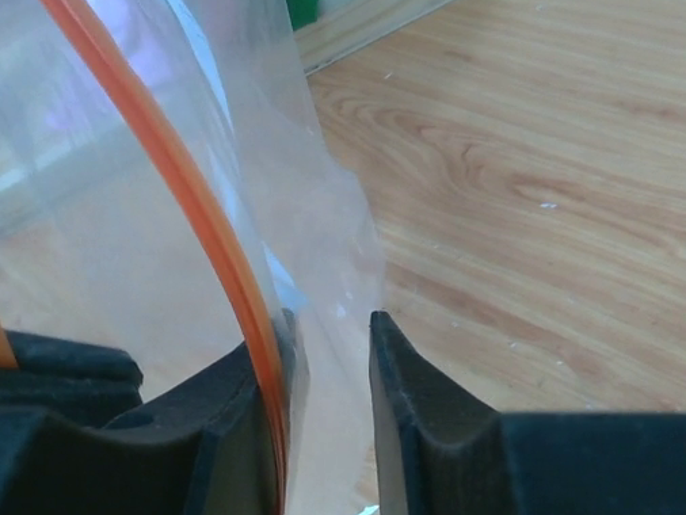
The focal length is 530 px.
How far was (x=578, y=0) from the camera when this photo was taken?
0.39 m

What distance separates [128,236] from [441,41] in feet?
1.00

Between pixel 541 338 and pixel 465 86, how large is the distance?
0.641 feet

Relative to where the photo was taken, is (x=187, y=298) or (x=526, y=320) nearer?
(x=526, y=320)

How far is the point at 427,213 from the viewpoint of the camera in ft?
1.24

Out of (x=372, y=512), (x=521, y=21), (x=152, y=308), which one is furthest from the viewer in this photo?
(x=152, y=308)

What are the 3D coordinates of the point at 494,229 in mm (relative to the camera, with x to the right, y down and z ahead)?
(104, -19, 360)

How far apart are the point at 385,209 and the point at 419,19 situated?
16.6cm

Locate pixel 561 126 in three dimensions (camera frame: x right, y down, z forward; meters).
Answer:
(0.154, -0.092, 0.366)

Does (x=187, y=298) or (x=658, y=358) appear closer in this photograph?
(x=658, y=358)

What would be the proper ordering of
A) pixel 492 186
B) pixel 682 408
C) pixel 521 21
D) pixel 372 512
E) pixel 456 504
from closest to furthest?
1. pixel 456 504
2. pixel 682 408
3. pixel 372 512
4. pixel 492 186
5. pixel 521 21

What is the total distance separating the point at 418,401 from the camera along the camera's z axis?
84 mm

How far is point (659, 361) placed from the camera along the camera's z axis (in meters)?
0.31

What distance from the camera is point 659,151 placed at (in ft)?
1.12

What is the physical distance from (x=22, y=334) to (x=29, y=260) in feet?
1.41

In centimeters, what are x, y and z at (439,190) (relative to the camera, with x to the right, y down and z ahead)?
(7.0, -4.8, 38.0)

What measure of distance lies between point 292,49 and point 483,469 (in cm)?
41.3

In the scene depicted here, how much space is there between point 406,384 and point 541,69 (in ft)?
1.18

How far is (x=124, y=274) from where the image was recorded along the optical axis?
44.9 cm

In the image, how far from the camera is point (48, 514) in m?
0.04

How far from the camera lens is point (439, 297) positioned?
358mm

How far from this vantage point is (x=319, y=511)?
33.8 cm

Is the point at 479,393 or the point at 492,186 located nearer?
the point at 479,393
